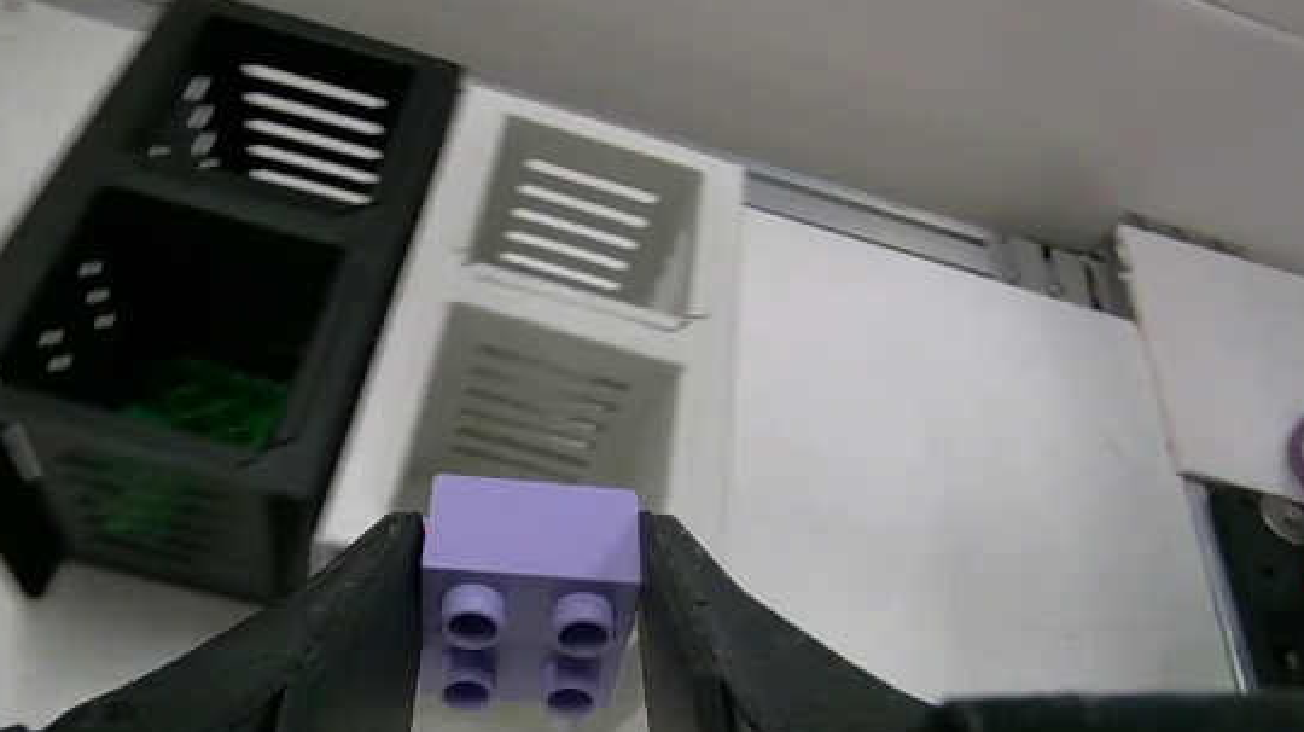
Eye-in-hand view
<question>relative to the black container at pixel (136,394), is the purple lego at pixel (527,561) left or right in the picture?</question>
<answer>Right.</answer>
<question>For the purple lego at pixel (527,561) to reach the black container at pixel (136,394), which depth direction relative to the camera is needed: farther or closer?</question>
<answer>Farther.</answer>
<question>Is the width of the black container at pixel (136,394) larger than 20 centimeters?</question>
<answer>No.</answer>
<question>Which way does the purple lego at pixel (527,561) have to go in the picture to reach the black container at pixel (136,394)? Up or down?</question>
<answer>Up.</answer>
